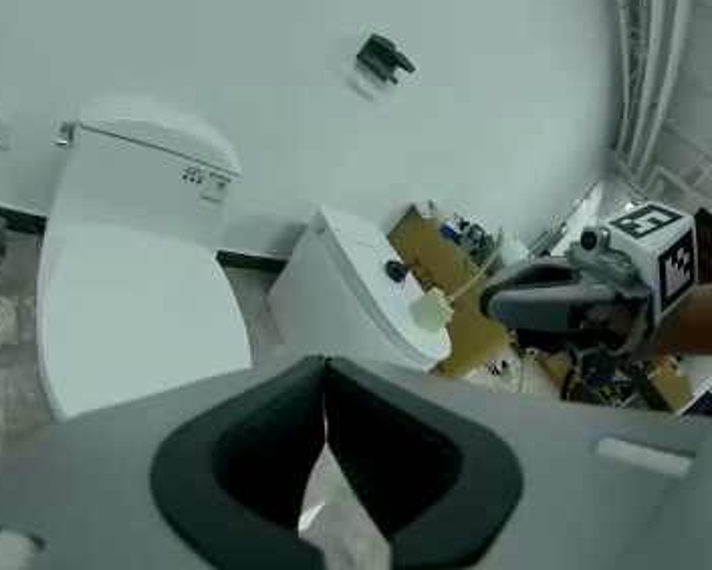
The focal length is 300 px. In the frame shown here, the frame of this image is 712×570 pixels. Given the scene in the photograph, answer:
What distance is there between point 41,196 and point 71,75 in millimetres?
419

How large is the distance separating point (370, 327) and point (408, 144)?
0.863 meters

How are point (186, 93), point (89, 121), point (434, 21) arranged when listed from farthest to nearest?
point (434, 21), point (186, 93), point (89, 121)

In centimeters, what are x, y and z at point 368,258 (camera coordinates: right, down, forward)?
(4.6, -9.7, 115.3)

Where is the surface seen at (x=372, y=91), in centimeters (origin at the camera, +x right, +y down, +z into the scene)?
(7.4, -71.7, 99.0)

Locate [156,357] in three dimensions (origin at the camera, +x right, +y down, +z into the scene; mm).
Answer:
(-312, 130, 437)

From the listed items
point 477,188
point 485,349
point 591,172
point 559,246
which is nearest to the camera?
point 485,349

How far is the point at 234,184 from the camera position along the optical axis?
0.658 meters

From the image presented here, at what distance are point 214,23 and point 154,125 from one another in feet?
1.275

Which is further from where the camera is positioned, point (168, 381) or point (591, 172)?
point (591, 172)

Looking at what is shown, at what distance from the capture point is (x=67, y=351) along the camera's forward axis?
0.334 m

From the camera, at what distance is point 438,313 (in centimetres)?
104.5

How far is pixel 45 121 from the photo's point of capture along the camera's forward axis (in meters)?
0.500

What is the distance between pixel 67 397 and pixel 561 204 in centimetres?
450.3

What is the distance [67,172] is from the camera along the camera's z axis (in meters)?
0.405

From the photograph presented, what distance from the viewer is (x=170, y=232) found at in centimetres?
62.7

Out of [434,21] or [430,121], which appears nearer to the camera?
[434,21]

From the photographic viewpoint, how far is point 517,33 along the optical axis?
1071 mm

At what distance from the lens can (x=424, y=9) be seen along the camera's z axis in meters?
0.799

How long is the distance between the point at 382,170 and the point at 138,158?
3.546 ft

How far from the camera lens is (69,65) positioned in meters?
0.436

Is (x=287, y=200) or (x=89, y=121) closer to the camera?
(x=89, y=121)

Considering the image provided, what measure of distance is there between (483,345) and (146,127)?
5.127 feet
